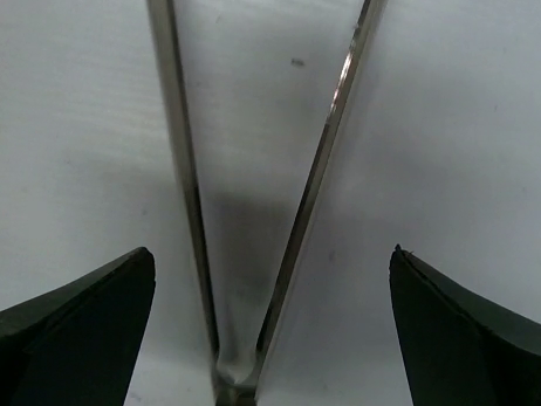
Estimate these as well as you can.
Operator: depth of the spot at (376, 317) relative to the spot at (509, 352), how much more
No need to be exact. Spell it out.
Robot: twelve centimetres
Operator: I need the actual distance from the spot at (376, 317) to the spot at (509, 352), not the on-screen one. No need to be exact. Spell it out.
Robot: twelve centimetres
Operator: How far from the spot at (529, 367) is the spot at (501, 224)? No need to be exact. Spell it out.
Robot: twelve centimetres
Operator: How much extra distance from the camera does the spot at (501, 224) have compared with the spot at (529, 367)? No need to be exact. Spell it out.
Robot: eleven centimetres
Operator: If you measured from the camera, would the spot at (431, 358) or the spot at (467, 102) be closer?
Robot: the spot at (431, 358)
Operator: Distance of the spot at (324, 234) from the lens? No need to be exact. Spell it out.
Robot: eighteen centimetres
